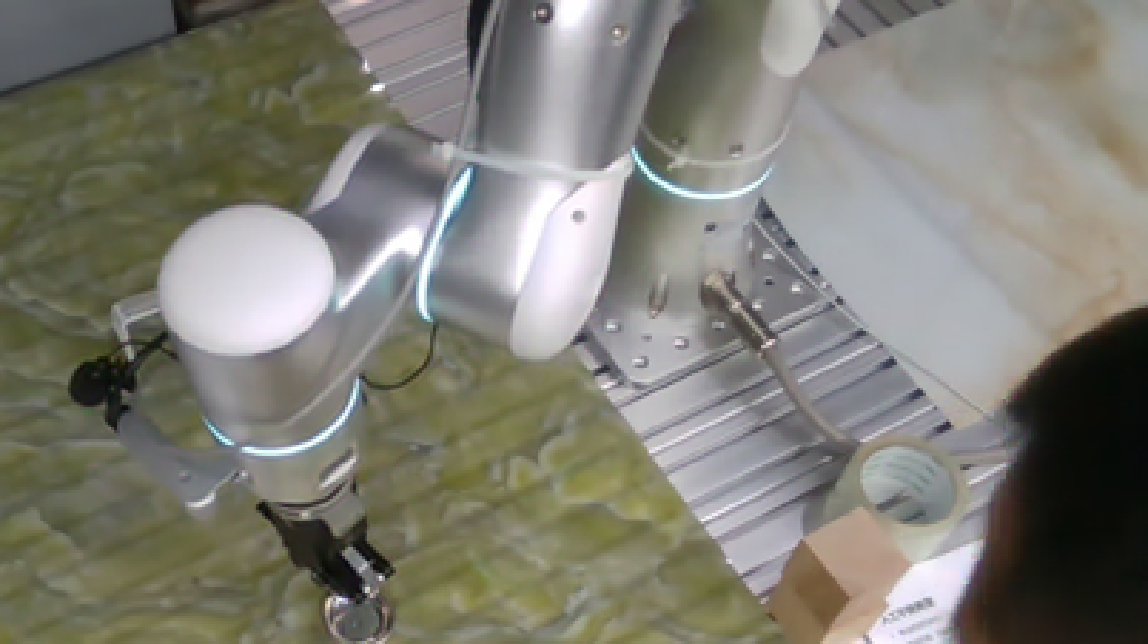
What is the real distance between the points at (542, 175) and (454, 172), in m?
0.065
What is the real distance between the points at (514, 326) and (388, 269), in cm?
7.7
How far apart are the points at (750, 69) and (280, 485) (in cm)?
49.5
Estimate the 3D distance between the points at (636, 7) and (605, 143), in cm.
7.0
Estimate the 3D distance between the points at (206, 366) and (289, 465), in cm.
11.7
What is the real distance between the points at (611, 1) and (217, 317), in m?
0.249
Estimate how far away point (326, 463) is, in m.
0.818
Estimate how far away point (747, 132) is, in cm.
105.4
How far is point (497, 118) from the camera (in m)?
0.694
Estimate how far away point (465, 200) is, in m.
0.724
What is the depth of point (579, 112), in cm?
67.6
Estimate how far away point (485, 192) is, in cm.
71.4
